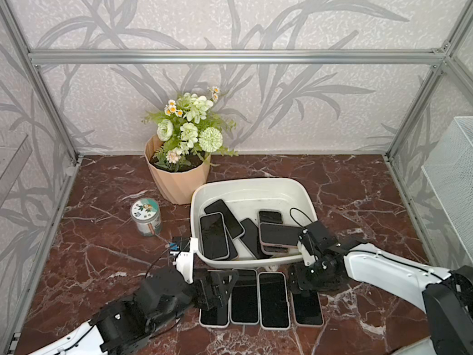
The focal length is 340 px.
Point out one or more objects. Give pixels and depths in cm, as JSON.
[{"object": "white and green artificial flowers", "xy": [189, 134], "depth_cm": 85.7}, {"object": "large phone grey case", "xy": [217, 247], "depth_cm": 94.9}, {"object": "dark phone back of box", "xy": [219, 208], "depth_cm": 105.7}, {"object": "beige flower pot", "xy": [178, 187], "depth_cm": 98.6}, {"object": "round tin with cartoon lid", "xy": [145, 210], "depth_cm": 97.2}]
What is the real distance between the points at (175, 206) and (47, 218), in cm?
42.8
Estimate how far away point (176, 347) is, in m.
0.81
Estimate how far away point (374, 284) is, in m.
0.59
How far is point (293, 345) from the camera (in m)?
0.82
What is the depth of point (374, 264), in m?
0.58
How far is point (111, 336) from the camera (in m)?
0.54
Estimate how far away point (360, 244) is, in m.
0.66
